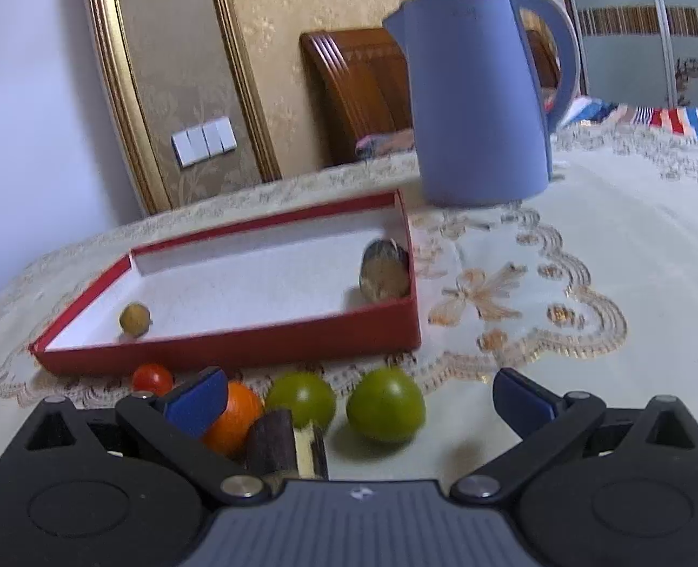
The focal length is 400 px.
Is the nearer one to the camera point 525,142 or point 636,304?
point 636,304

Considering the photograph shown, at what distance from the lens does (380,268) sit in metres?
0.263

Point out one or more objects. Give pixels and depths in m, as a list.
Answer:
- dark cut cylinder (285, 444): 0.149 m
- green fruit (386, 404): 0.164 m

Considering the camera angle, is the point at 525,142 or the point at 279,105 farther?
the point at 279,105

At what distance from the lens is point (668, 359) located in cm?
15.9

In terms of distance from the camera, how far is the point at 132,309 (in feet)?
1.009

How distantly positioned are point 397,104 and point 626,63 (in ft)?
8.861

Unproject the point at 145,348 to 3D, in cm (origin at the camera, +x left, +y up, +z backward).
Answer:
(13.5, -4.4, -24.1)

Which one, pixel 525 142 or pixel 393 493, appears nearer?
pixel 393 493

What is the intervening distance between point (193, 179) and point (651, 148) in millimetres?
1058

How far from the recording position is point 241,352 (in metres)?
0.236

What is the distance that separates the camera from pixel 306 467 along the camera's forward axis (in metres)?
0.140

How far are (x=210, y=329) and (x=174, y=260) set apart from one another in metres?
0.169

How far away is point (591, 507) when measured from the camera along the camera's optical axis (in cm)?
4.5

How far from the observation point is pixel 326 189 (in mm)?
574

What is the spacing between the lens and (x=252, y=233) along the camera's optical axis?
405 mm

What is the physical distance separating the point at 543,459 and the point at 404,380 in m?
0.110

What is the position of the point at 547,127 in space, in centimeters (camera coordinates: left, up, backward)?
(-22.0, 17.3, -38.4)
